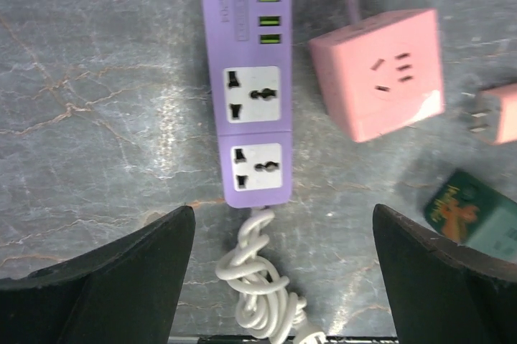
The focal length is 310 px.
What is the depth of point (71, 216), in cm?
23.8
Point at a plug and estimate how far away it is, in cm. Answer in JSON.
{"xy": [513, 116], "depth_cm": 23.3}
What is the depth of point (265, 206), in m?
0.259
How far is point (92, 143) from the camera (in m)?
0.217
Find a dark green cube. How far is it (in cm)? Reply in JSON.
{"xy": [470, 213], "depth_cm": 24.8}
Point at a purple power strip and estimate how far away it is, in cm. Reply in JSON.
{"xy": [248, 24], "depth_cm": 17.3}
